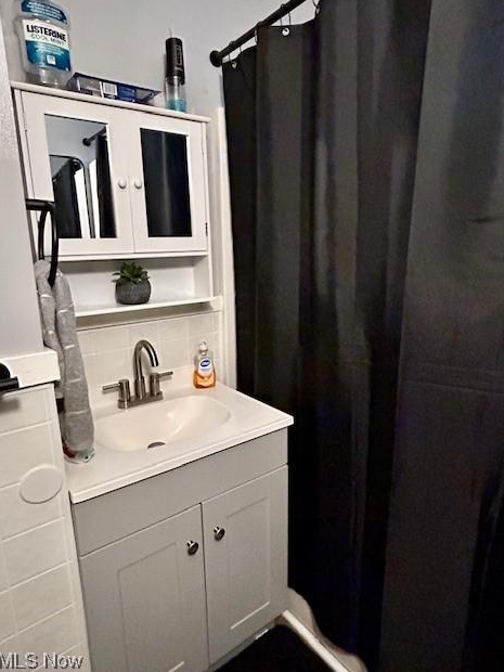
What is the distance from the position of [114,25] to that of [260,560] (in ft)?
5.61

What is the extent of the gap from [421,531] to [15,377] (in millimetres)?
945

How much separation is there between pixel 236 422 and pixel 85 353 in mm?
529

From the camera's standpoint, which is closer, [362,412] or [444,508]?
[444,508]

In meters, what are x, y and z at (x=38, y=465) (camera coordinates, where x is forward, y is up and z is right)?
(0.76, -0.25, -0.41)

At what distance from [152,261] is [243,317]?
15.1 inches

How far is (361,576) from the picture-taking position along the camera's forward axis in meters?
1.15

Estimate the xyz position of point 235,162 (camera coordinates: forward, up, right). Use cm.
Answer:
(136, 61, -6)

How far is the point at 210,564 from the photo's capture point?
1.11m

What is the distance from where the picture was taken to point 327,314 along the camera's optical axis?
112cm

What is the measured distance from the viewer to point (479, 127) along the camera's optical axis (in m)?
0.75

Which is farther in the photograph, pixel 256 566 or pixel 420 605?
pixel 256 566

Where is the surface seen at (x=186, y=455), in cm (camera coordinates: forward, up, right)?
(100, -30, -16)

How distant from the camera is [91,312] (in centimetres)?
116

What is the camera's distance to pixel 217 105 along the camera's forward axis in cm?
142

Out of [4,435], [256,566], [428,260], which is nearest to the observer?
[4,435]

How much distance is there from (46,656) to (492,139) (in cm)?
137

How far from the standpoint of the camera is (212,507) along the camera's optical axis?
3.59 feet

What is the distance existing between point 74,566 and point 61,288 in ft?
1.94

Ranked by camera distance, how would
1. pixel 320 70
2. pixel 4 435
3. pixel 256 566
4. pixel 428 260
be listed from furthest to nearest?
pixel 256 566 → pixel 320 70 → pixel 428 260 → pixel 4 435

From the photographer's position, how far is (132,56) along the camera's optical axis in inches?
48.3

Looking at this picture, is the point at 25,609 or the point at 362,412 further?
the point at 362,412

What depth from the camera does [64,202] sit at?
1.08 m
